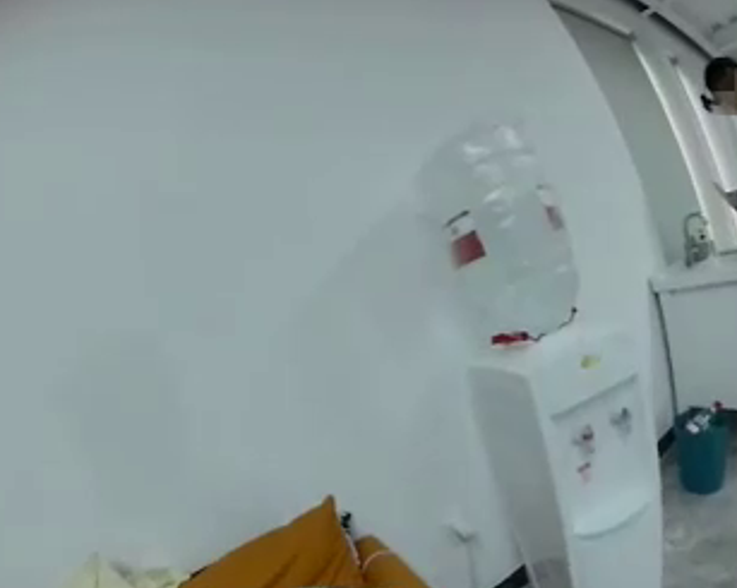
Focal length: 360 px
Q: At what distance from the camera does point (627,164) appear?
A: 1.549 m
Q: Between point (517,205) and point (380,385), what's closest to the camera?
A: Point (517,205)
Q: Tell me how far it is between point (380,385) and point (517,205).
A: 0.498 m
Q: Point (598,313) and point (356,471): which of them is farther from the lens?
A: Point (598,313)
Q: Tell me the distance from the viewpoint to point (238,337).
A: 0.761 m
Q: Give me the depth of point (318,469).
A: 0.749 m
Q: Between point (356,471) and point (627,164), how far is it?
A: 1.797 m
